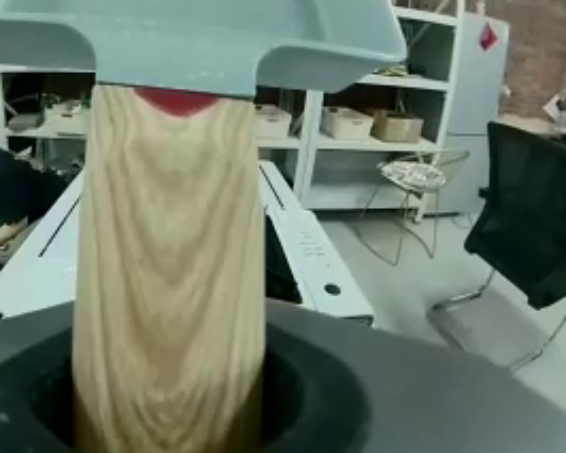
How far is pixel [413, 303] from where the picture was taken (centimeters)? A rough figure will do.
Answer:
186 cm
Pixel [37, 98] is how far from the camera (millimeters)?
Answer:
1793 mm
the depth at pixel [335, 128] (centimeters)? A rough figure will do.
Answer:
208 cm
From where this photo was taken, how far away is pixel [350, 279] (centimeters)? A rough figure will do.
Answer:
48 cm
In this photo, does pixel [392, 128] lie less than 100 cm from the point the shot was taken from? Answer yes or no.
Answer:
No
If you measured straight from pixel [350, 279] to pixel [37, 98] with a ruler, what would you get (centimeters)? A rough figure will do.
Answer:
251 cm
